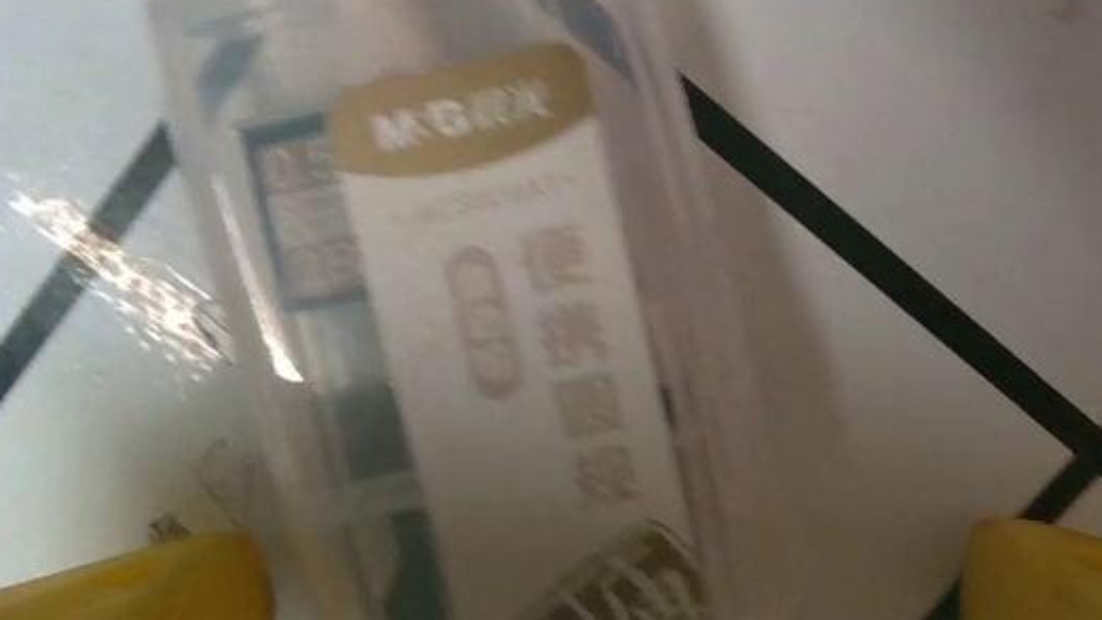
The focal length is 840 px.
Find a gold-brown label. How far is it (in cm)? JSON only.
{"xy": [457, 117], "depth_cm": 7.0}
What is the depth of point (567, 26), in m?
0.083
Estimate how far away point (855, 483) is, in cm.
9.1
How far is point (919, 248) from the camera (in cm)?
8.8
